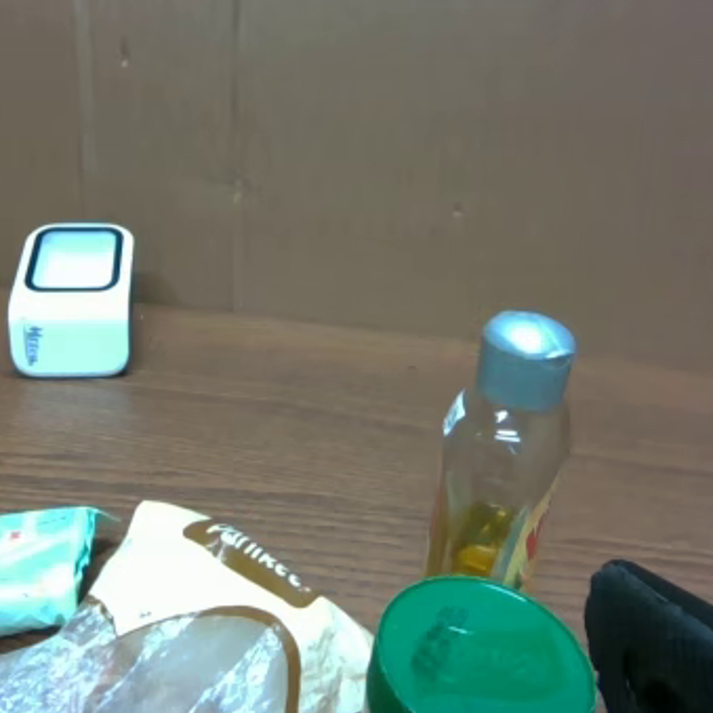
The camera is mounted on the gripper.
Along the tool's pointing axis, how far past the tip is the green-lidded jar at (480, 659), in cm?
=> The green-lidded jar at (480, 659) is 8 cm ahead.
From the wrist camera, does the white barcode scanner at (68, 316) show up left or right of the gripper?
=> I'd say left.
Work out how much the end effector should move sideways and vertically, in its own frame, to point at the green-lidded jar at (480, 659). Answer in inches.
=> You'd move 3 in right and 4 in down.
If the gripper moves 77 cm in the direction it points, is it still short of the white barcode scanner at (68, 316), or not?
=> nope
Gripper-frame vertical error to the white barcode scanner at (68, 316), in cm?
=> Go 12 cm down.
